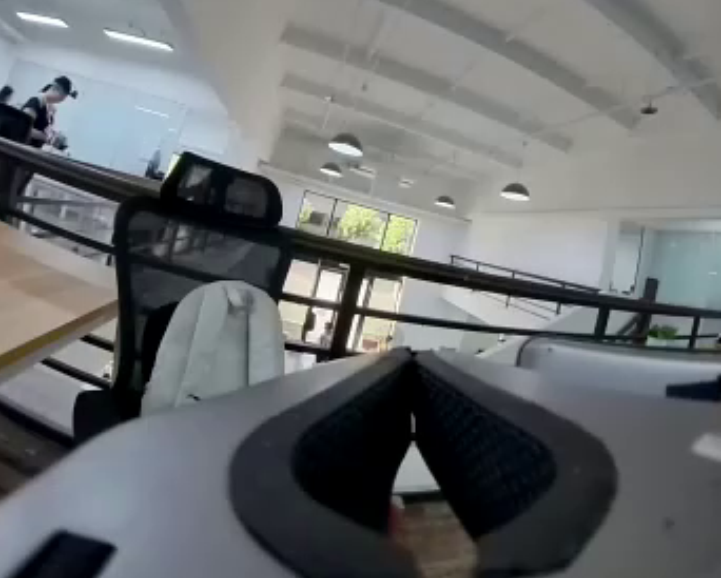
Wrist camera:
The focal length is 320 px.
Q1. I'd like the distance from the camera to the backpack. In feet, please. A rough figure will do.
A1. 2

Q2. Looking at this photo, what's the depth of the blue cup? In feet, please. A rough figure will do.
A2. No blue cup visible.

